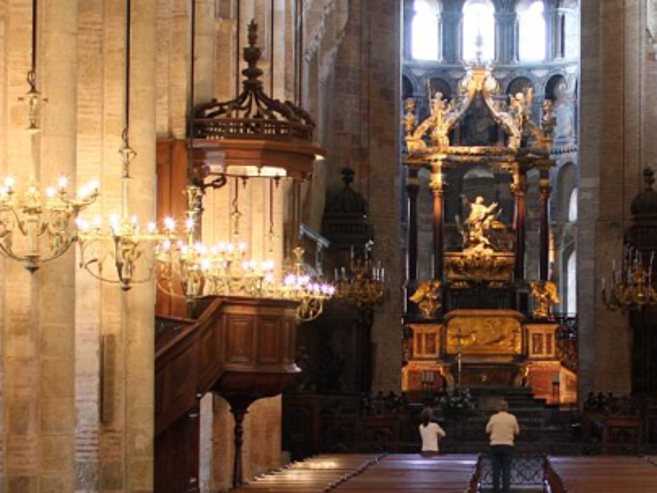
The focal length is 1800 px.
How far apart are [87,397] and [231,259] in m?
3.93

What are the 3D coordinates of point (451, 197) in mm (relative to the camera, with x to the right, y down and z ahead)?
(4098, -1635, 60339)

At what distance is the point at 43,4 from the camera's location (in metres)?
18.1

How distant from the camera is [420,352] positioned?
50.1 meters

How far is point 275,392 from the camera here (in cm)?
2367

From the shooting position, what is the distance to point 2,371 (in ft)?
55.0

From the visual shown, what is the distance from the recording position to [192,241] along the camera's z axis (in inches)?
967

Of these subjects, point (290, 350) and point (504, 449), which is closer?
point (290, 350)

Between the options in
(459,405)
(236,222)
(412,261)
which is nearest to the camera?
(236,222)

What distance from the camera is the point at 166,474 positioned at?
74.9ft

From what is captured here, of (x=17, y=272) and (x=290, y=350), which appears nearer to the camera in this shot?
(x=17, y=272)

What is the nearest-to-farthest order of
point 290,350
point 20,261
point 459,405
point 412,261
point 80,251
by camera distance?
1. point 20,261
2. point 80,251
3. point 290,350
4. point 459,405
5. point 412,261

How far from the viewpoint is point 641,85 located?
4912 cm

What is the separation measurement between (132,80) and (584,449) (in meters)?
22.2

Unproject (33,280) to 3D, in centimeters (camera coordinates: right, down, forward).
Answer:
(-272, 33, 1707)

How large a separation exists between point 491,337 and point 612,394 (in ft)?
17.1

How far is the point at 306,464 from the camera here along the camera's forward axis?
1281 inches

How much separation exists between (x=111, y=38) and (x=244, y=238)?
883 centimetres

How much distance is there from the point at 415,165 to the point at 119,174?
1317 inches

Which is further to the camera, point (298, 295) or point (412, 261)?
point (412, 261)

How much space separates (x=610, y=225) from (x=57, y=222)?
113 ft

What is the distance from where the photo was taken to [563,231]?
199 feet

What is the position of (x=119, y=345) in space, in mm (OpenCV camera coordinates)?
(-2319, 1113, 20393)
